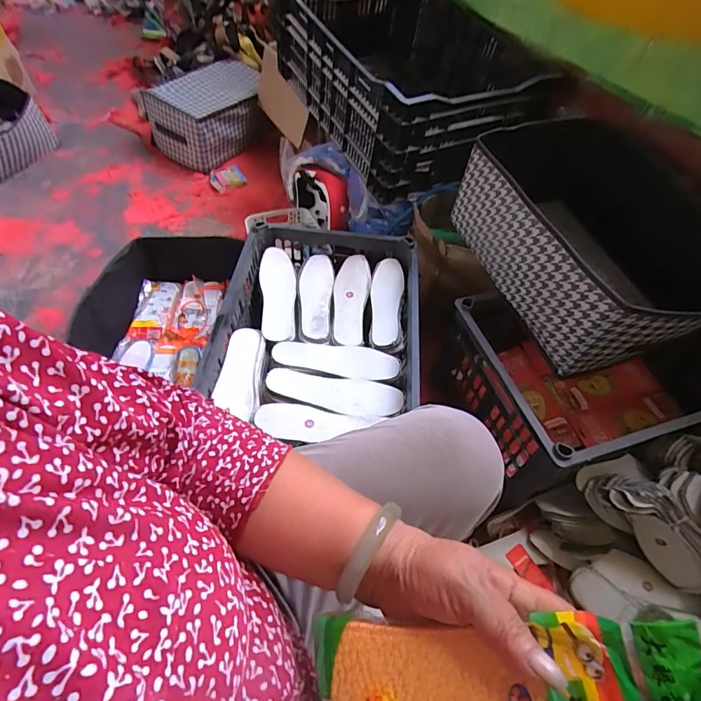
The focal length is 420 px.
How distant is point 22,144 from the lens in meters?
1.507

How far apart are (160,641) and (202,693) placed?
0.110 feet

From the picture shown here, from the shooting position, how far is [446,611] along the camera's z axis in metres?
0.246

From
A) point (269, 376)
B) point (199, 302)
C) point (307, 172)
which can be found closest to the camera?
point (269, 376)

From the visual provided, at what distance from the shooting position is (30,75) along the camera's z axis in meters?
2.121

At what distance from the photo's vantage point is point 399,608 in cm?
27.0

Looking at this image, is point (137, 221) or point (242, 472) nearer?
point (242, 472)

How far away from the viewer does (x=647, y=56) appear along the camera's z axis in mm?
806

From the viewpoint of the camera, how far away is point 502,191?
0.715m

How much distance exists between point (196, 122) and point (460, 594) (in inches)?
61.83

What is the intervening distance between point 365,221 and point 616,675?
1001 millimetres

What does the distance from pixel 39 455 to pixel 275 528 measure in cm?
16.3

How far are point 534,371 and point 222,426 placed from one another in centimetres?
81.1

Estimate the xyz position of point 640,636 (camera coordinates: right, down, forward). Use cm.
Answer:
(14.6, 14.4, 21.4)

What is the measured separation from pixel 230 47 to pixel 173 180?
0.639 meters

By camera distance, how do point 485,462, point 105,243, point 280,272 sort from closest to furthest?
point 485,462 → point 280,272 → point 105,243

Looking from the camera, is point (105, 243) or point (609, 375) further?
point (105, 243)

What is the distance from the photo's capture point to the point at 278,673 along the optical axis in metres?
0.266

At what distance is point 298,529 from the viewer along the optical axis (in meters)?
0.294

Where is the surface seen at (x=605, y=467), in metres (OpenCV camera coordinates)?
(0.436, 0.201, 0.727)

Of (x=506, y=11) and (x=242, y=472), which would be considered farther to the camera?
(x=506, y=11)

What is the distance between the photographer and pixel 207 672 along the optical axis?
0.197m

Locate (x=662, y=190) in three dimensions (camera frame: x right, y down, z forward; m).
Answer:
(0.594, -0.305, 0.809)
